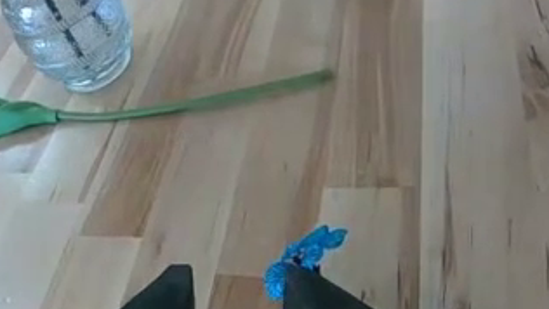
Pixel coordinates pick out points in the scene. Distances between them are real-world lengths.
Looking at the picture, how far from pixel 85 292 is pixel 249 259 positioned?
8.3cm

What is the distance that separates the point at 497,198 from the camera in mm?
250

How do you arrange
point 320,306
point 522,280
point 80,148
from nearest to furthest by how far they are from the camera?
1. point 320,306
2. point 522,280
3. point 80,148

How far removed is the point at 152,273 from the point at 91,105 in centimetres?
14.6

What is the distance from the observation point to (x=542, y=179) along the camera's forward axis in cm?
25.2

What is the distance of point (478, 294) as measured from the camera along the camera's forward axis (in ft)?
0.74

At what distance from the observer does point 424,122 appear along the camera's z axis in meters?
0.29

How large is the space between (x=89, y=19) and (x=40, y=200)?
118mm

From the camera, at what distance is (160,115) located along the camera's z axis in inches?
13.21

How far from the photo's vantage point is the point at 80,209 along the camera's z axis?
299 mm

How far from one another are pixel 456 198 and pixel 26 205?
0.750 feet

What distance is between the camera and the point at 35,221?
0.30 m

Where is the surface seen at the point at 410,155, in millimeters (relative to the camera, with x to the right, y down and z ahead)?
(62, 1, 276)

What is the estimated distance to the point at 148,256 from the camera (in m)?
0.27

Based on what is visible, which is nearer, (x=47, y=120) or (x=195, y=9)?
(x=47, y=120)

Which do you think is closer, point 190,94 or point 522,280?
point 522,280

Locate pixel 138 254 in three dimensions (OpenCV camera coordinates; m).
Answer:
(-0.068, 0.049, 0.271)

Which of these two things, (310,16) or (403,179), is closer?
(403,179)

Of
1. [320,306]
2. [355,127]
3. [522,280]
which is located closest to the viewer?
[320,306]

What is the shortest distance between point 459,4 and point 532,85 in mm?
75

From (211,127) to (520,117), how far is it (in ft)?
0.50

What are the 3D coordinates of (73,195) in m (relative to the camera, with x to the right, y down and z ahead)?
(-0.114, 0.023, 0.308)

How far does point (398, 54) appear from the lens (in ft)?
1.06
